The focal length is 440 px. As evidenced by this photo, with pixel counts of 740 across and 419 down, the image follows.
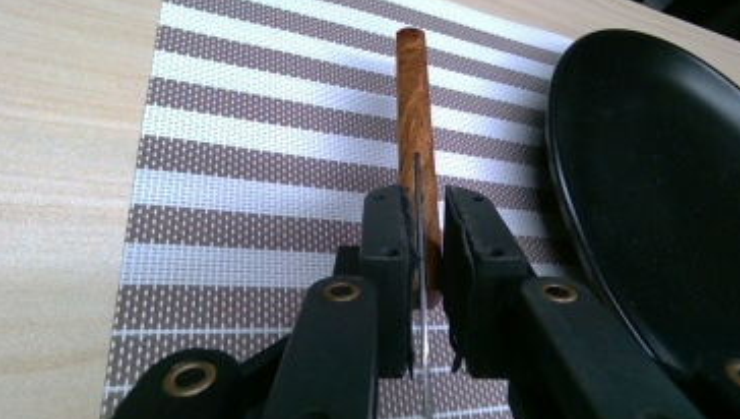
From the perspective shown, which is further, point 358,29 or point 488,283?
point 358,29

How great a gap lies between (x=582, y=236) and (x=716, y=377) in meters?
0.096

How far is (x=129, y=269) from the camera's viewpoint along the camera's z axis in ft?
0.383

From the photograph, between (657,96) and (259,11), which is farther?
(657,96)

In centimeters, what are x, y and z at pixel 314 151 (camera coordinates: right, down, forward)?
(-1.9, -2.0, 15.3)

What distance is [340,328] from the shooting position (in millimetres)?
64

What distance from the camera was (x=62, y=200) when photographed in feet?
0.388

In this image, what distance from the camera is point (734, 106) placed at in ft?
0.786

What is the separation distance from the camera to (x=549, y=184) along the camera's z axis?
0.623ft

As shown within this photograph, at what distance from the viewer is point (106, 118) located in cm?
13.2

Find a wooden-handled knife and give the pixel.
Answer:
[415, 102]

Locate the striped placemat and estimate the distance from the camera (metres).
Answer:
(263, 163), 0.143 metres

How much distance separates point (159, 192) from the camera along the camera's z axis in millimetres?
128

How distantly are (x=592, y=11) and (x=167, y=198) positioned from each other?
284 mm

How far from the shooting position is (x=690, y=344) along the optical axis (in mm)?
169

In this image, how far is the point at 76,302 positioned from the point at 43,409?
24 mm

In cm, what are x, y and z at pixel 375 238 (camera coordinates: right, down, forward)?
(0.1, 0.6, 8.3)

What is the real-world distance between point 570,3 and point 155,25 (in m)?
0.245

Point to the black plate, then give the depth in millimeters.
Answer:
(690, 194), 214 millimeters

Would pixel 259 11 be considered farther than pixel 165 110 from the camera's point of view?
Yes
